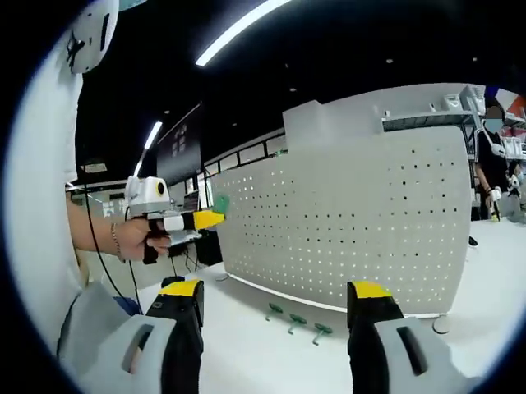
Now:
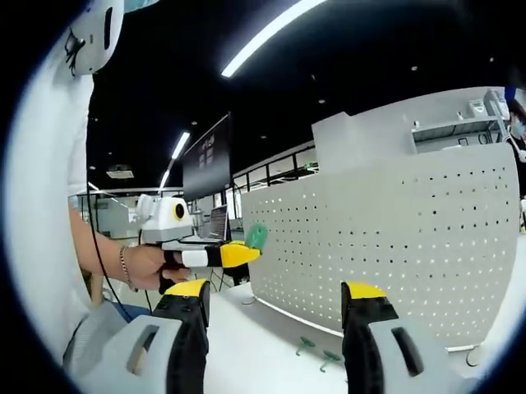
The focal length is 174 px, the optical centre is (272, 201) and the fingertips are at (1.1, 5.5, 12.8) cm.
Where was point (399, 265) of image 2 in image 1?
[362, 245]
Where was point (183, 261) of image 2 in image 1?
[165, 226]
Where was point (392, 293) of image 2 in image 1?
[357, 271]
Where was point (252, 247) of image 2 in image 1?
[218, 212]
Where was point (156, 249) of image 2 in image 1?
[142, 220]
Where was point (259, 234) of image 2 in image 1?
[223, 201]
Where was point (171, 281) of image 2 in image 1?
[153, 250]
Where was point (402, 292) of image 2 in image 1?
[366, 270]
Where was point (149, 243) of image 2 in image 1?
[136, 216]
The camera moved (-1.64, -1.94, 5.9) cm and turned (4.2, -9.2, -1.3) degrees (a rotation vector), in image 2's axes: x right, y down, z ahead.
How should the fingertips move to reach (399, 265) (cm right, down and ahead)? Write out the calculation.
Same point in image 1: (362, 245)
Lens distortion: too large to triangulate
Depth by eye ≈ 22.0 cm
Right of the camera ≈ 21.2 cm
Down from the camera ≈ 10.7 cm
Offset = (right, down, depth) - fingertips = (21.2, 10.7, 22.0) - (1.1, 5.5, 12.8) = (20.1, 5.2, 9.2) cm
Would closing now pinch that exact spot? no
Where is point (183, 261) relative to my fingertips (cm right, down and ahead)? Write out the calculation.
Same point in image 1: (165, 226)
Lens distortion: too large to triangulate
Depth by eye ≈ 18.6 cm
Right of the camera ≈ -10.9 cm
Down from the camera ≈ 7.4 cm
Offset = (right, down, depth) - fingertips = (-10.9, 7.4, 18.6) - (1.1, 5.5, 12.8) = (-12.0, 1.9, 5.8) cm
Would closing now pinch that exact spot? no
